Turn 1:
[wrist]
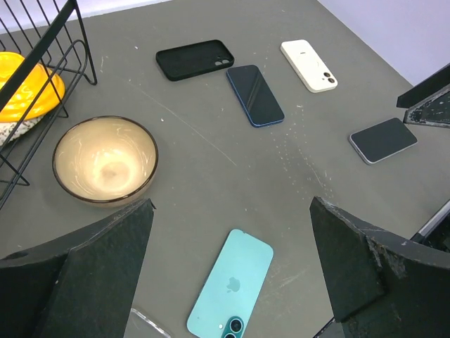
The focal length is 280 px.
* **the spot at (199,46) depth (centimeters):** 58
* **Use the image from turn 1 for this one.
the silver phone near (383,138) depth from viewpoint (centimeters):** 55
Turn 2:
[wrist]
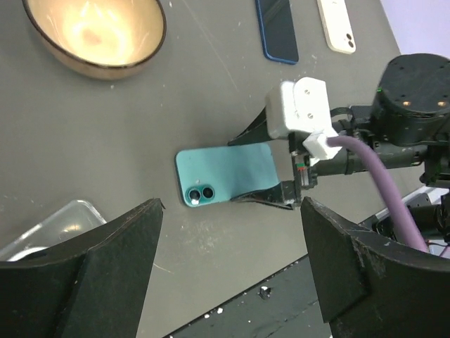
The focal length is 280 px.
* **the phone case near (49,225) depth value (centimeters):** 26
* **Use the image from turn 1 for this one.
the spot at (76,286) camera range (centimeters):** 8
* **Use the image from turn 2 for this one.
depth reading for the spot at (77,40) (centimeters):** 30
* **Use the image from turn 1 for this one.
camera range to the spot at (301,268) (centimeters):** 40
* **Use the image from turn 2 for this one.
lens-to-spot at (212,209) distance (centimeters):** 35
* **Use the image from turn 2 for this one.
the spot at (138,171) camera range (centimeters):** 32
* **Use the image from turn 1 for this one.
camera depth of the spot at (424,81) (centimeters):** 31
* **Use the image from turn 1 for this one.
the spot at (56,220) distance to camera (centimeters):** 37
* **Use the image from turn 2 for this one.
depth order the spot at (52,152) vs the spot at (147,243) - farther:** spot at (52,152)
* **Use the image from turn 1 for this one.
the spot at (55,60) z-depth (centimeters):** 49
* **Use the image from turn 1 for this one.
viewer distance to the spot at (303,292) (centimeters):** 39
